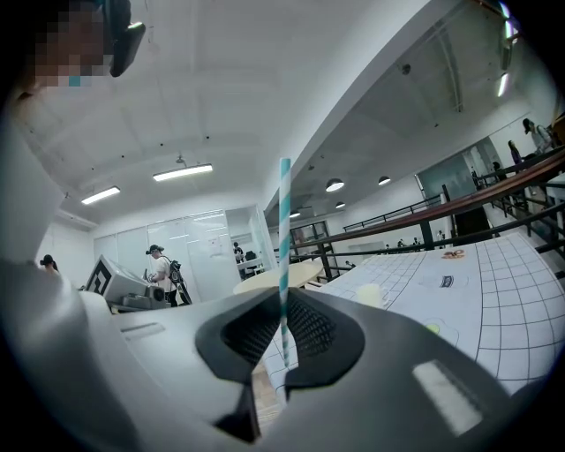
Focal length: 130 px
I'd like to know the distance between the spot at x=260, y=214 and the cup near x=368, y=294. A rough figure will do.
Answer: 3.5 meters
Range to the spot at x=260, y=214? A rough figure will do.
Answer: 3.7 meters
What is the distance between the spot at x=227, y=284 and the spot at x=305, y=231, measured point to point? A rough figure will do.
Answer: 4.4 meters
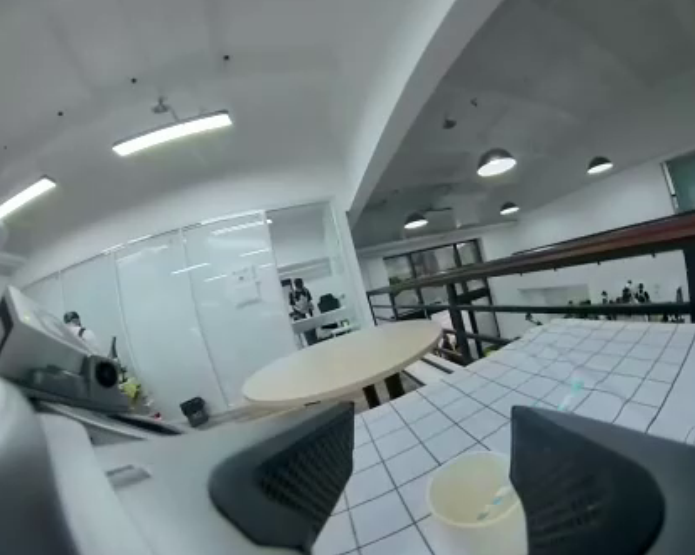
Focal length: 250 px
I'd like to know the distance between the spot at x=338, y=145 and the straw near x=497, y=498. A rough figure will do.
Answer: 3.9 meters
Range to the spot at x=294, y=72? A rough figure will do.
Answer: 2.5 meters
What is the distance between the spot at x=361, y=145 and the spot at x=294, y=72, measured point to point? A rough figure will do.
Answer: 1.2 meters
